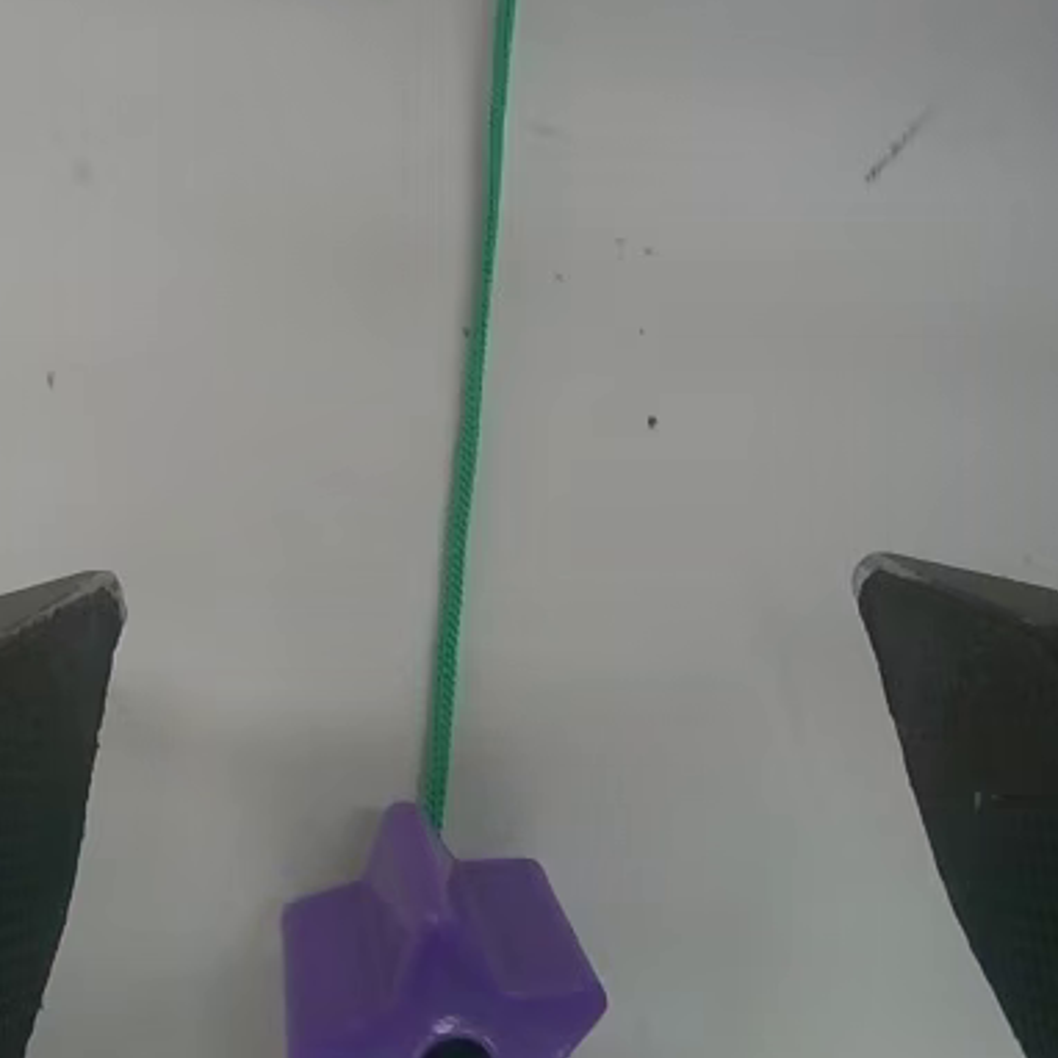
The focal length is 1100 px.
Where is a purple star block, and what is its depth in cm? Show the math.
Pixel: (433, 954)
Edge pixels: (286, 985), (599, 985)
Size in pixels = 599 − 286 = 313 px
Physical size ≈ 3.4 cm
Depth = focal length × physical size ÷ size in pixels = 1100 × 3.4 ÷ 313 = 11.9 cm
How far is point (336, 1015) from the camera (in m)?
0.113
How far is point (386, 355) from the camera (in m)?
0.157
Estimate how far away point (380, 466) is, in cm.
15.4
